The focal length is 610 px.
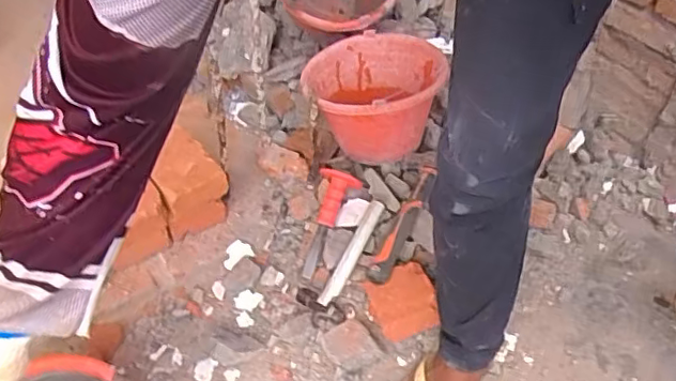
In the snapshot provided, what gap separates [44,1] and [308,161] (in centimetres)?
131.7

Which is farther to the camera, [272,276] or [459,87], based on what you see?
[272,276]

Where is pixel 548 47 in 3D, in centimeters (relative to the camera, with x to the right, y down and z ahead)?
(19.3, -13.1, 56.2)

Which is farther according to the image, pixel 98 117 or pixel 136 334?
pixel 136 334

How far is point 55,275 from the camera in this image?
467 millimetres

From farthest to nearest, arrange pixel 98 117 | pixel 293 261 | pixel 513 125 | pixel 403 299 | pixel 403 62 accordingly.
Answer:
pixel 403 62 > pixel 293 261 > pixel 403 299 > pixel 513 125 > pixel 98 117

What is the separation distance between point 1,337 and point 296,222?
0.64 metres

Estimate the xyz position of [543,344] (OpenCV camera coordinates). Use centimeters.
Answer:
(33.0, 24.6, 97.9)

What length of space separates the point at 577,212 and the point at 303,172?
1.705ft

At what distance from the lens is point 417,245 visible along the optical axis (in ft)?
3.46

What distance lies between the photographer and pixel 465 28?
1.980ft

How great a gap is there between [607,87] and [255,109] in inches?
29.17

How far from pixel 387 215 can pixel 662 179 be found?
549 mm

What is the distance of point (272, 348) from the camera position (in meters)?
0.96

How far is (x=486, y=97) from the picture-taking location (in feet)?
1.94

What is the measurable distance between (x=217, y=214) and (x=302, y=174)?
17.6 cm

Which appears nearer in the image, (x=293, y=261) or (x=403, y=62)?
(x=293, y=261)

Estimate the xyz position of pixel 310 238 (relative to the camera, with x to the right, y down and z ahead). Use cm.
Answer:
(-4.8, 8.5, 108.6)

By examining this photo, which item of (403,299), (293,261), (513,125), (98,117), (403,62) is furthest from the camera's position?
(403,62)

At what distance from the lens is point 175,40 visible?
1.139 feet

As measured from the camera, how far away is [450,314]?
83.2 cm

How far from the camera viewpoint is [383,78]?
119.8 centimetres

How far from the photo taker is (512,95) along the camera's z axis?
22.70 inches
